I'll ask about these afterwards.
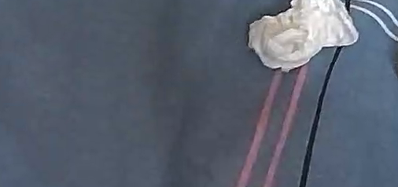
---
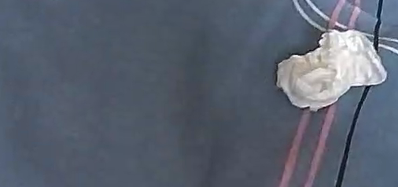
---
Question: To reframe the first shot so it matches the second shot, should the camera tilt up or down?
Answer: up

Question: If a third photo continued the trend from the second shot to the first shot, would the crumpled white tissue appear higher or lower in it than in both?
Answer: higher

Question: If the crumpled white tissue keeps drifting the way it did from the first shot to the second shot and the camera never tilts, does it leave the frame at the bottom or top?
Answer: bottom

